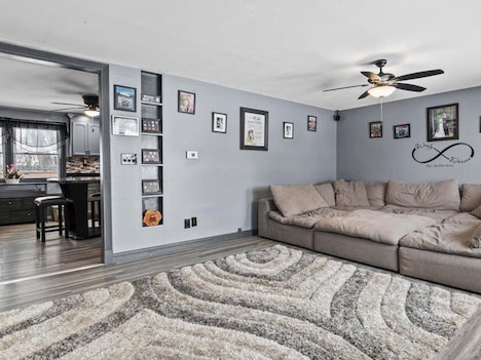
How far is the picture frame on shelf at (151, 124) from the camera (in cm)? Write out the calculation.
Edges: (141, 125), (162, 125)
Real size ≈ 26.2 cm
Apparent size = 162 - 141 = 21 px
Focal length ≈ 300 px
Depth = focal length × real size / apparent size = 300 × 26.2 / 21 = 374.3 cm
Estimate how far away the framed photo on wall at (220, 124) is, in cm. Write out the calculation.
Edges: (219, 112), (219, 133)
Real size ≈ 30.7 cm
Apparent size = 133 - 112 = 21 px
Depth = focal length × real size / apparent size = 300 × 30.7 / 21 = 438.6 cm
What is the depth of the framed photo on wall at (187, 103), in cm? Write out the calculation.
Edges: (186, 91), (186, 114)
Real size ≈ 31.2 cm
Apparent size = 114 - 91 = 23 px
Depth = focal length × real size / apparent size = 300 × 31.2 / 23 = 407.0 cm
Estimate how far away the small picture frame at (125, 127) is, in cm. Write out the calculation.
Edges: (111, 125), (139, 125)
Real size ≈ 32.7 cm
Apparent size = 139 - 111 = 28 px
Depth = focal length × real size / apparent size = 300 × 32.7 / 28 = 350.4 cm
